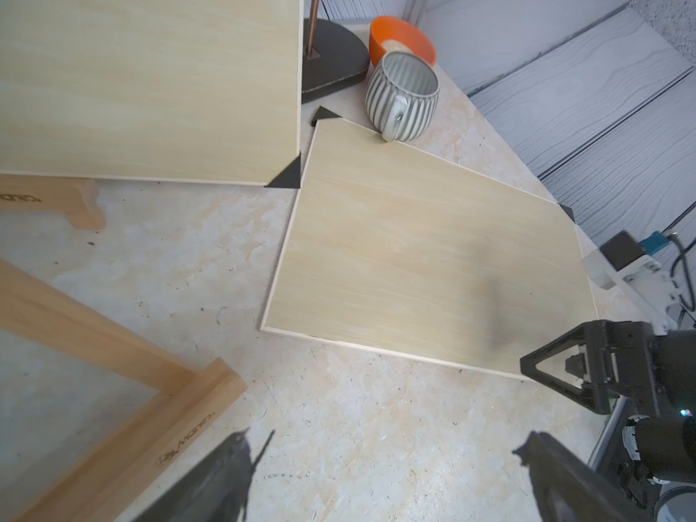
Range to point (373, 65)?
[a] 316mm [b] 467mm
b
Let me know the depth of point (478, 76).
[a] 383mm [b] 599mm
b
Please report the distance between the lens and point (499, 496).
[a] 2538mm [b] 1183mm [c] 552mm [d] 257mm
d
